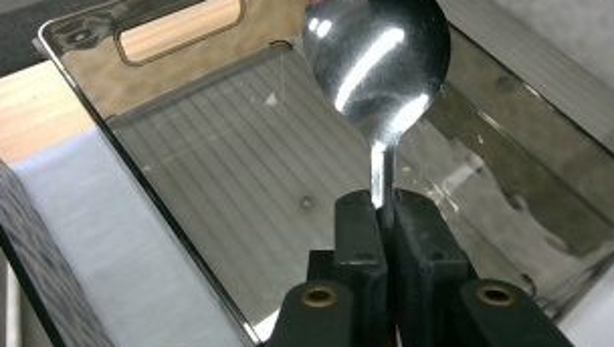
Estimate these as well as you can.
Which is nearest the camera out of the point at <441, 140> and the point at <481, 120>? the point at <481, 120>
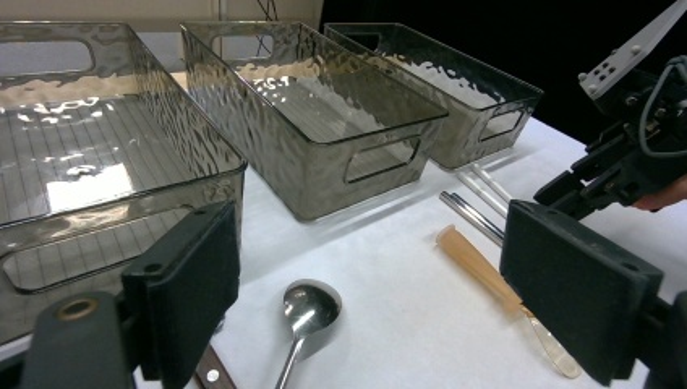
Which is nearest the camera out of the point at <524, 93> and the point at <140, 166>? the point at <140, 166>
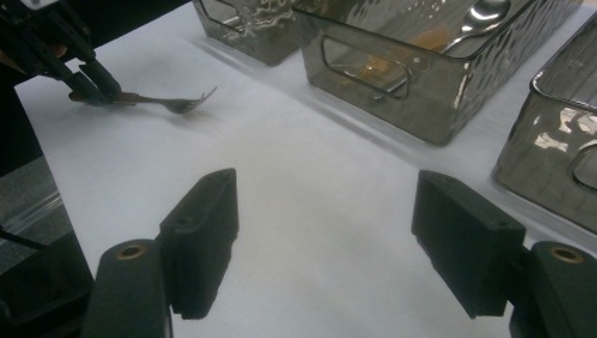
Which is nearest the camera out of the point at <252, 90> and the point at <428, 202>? the point at <428, 202>
